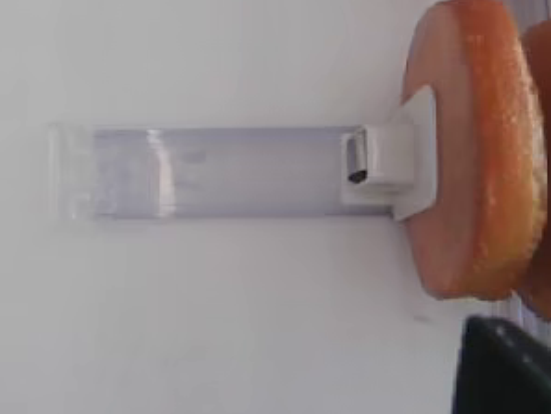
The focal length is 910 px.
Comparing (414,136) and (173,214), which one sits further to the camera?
(173,214)

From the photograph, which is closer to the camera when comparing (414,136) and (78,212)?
(414,136)

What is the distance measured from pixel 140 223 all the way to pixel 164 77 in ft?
0.18

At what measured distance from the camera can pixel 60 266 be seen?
12.78 inches

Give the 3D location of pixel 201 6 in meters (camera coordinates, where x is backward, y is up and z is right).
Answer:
(-0.340, 0.076, -0.028)

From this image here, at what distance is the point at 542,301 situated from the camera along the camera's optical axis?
0.29 m

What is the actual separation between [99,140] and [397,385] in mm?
139

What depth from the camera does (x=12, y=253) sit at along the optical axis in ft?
1.06

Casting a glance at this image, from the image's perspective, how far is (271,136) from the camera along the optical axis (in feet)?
1.10

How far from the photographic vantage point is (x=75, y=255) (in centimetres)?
32.5

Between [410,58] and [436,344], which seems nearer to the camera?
[410,58]

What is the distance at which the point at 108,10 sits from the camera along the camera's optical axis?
0.34 meters

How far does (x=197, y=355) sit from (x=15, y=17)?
142 millimetres

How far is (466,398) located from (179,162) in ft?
0.74

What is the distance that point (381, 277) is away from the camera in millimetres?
336

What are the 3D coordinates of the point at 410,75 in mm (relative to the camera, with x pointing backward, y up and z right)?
(-306, 44, 45)

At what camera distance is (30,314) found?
0.32 meters

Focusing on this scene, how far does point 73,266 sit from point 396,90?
0.14 meters

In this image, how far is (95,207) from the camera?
0.33 meters

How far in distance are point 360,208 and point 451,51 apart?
0.09 m

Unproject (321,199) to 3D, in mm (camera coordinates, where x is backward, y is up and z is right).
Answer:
(-334, 3, 17)
